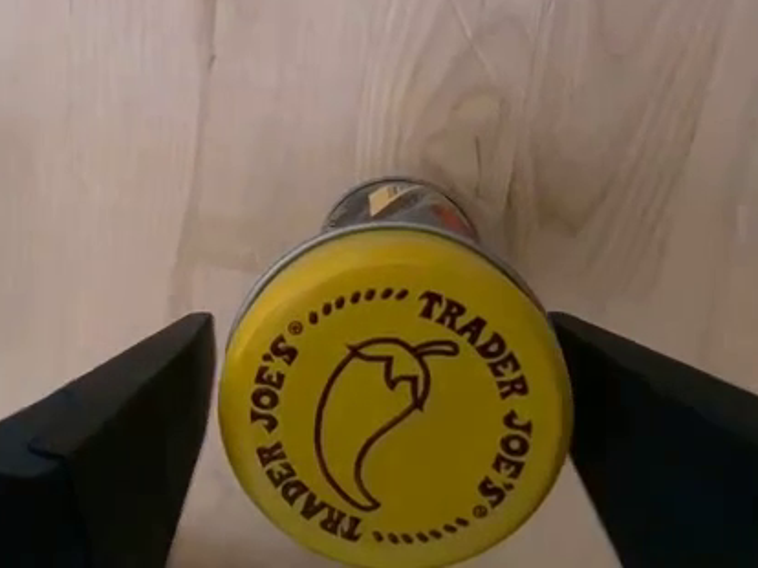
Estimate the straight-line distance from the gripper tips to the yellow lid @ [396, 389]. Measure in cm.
Around 4 cm.

